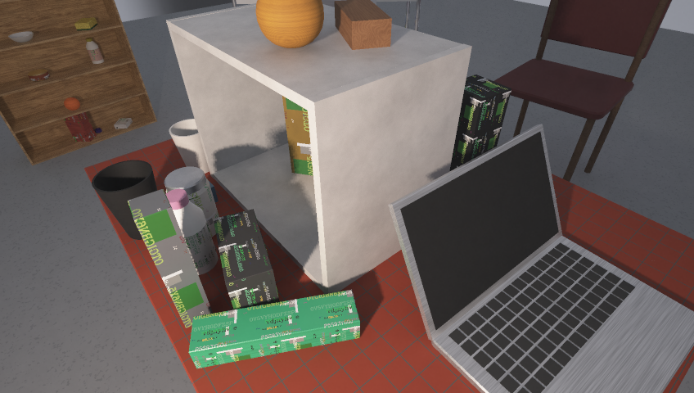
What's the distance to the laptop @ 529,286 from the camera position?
551 millimetres

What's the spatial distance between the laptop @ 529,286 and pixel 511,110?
2140 millimetres

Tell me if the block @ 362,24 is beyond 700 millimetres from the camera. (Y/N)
N

